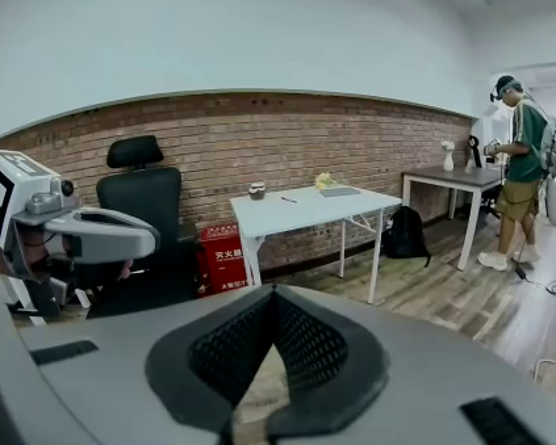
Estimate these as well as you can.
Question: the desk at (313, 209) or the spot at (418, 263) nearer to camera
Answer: the desk at (313, 209)

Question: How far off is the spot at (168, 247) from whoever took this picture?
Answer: ~1046 millimetres

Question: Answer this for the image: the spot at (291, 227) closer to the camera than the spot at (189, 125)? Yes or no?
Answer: yes

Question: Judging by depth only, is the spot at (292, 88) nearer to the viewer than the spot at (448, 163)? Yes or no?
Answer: yes

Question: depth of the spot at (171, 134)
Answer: ~1100 millimetres

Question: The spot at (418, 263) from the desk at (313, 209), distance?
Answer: ~1406 millimetres

